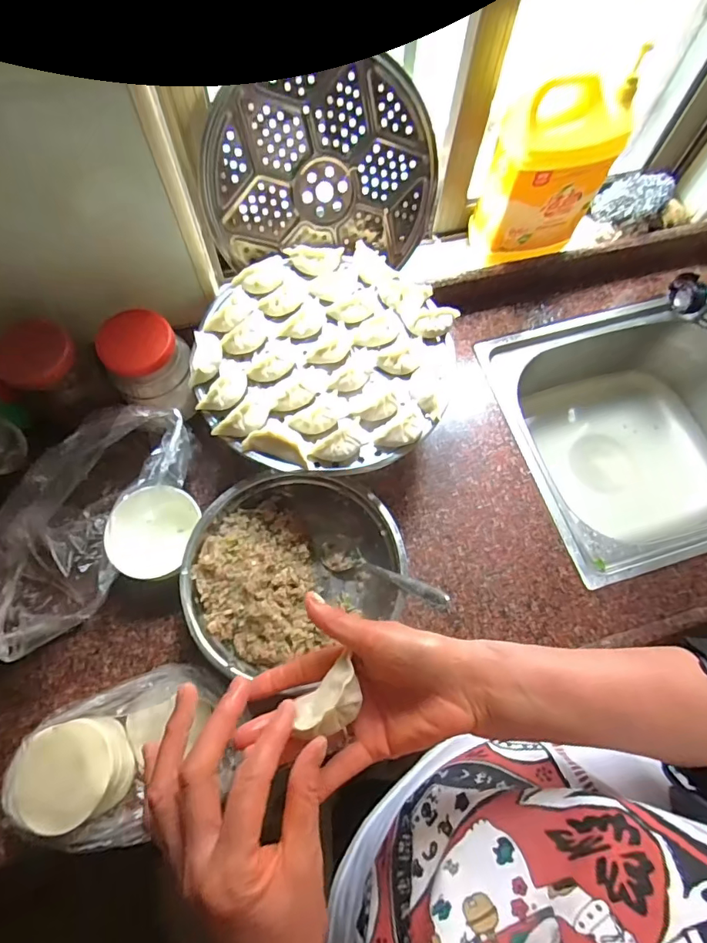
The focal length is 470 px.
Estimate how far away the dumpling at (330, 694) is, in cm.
31.3
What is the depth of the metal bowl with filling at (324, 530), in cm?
55.0
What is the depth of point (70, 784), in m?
0.445
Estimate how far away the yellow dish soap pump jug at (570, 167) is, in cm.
62.0
